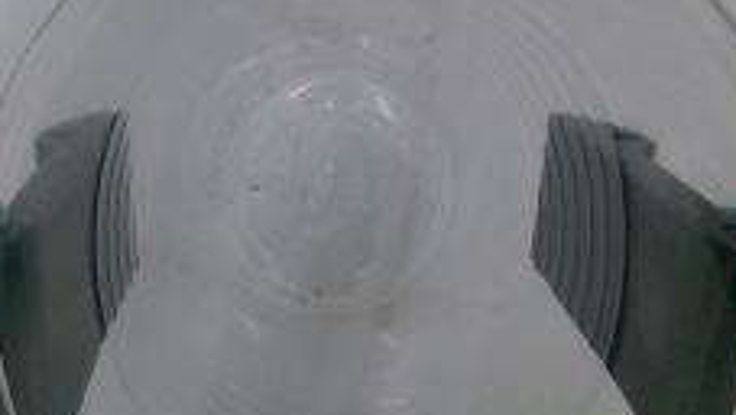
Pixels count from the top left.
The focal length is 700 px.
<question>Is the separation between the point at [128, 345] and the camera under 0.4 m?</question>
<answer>yes</answer>
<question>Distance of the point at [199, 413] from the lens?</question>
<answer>roughly 0.172 m</answer>
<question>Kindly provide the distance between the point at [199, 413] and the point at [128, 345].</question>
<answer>roughly 0.024 m</answer>
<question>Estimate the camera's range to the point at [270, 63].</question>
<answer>roughly 0.175 m</answer>
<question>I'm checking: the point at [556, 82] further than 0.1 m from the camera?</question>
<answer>yes</answer>
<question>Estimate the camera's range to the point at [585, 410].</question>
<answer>roughly 0.181 m</answer>
